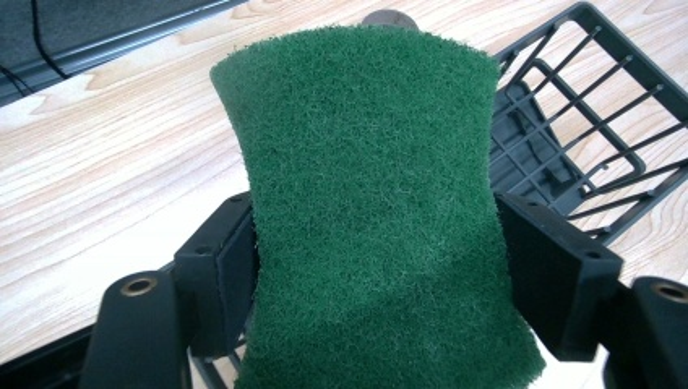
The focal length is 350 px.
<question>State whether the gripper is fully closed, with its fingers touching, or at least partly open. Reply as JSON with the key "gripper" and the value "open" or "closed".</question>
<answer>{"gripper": "open"}</answer>
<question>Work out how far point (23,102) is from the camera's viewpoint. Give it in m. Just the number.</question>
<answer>0.250</answer>
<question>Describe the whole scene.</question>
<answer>A green scouring pad or sponge sits between two black gripper fingers, filling the middle of the view. Behind it are a pale wood-grain surface and a black wire-style basket. A dark area with a cable shows in the upper left corner.</answer>
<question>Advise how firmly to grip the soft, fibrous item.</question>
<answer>Gently but securely; it squashes easily.</answer>
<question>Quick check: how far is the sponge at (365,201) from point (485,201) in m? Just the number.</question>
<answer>0.027</answer>
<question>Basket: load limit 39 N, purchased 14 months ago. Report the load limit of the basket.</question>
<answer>39 N</answer>
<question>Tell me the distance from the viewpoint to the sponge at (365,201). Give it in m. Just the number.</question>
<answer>0.072</answer>
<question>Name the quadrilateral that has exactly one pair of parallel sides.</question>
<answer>A trapezoid (trapezium in British English).</answer>
